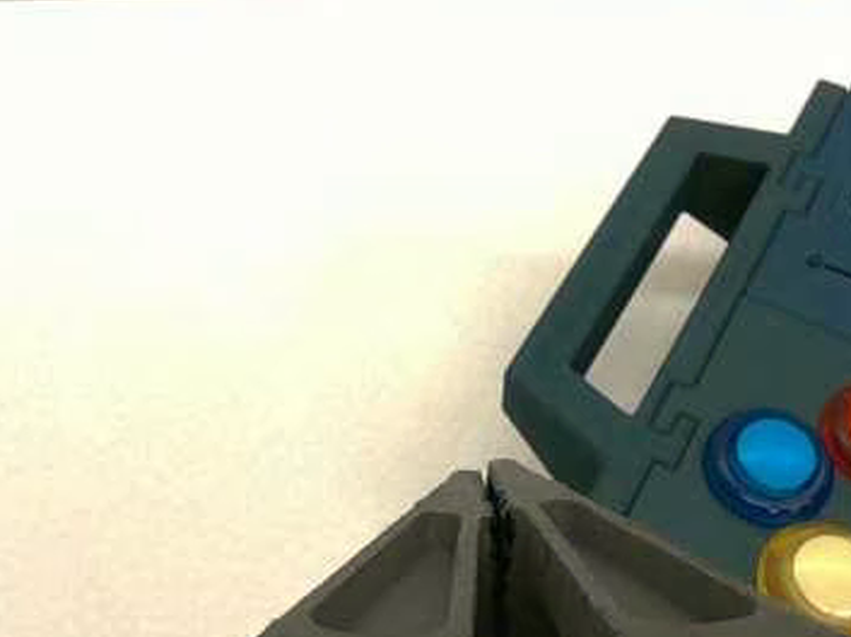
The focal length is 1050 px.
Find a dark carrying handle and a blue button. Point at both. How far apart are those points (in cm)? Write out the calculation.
Dark carrying handle: at (700, 174), depth ≈ 34.4 cm
Blue button: at (770, 447), depth ≈ 26.9 cm
Gap in the image plane ≈ 8.2 cm
Depth gap = 34.4 − 26.9 = 7.5 cm
Straight-line distance = √(gap in the image plane² + depth gap²) = √(8.2² + 7.5²) = 11.1 cm
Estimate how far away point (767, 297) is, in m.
0.303
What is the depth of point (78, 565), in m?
0.357
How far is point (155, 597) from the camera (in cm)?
35.1
